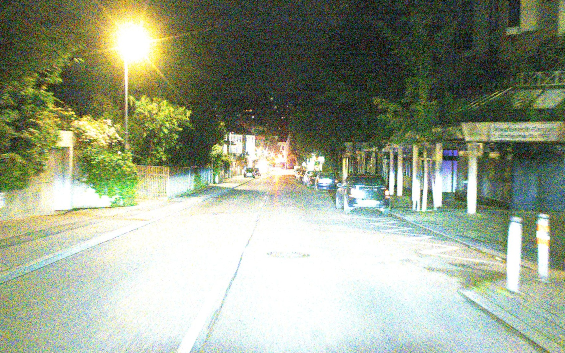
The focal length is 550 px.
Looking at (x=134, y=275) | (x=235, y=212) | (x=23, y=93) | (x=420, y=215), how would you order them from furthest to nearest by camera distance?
(x=235, y=212)
(x=420, y=215)
(x=23, y=93)
(x=134, y=275)

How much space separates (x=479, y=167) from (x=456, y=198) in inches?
169

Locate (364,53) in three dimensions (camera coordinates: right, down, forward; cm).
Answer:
(413, -590, 2743)

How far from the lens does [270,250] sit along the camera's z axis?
33.6ft

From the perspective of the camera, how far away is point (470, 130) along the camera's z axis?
18.4m

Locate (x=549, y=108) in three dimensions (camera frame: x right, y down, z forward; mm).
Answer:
(8633, -2096, 17577)

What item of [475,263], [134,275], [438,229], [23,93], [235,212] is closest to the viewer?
[134,275]

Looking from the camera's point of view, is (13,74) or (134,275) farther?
(13,74)

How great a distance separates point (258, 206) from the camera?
2359 centimetres

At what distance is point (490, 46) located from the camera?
93.3 ft

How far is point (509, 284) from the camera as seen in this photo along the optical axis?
24.0 ft

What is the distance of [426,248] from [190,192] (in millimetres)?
23386

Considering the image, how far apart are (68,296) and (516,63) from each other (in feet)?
78.8

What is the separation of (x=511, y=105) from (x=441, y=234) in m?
6.03

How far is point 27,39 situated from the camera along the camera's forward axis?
13893 mm

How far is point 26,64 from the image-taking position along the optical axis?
16.3m

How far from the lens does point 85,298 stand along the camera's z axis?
665cm

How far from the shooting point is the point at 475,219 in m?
17.5

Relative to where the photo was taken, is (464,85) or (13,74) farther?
(464,85)

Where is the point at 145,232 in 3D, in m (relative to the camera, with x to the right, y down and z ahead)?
(-3.39, 1.33, 13.70)

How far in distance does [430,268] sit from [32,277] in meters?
6.06

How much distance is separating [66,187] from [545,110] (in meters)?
17.3
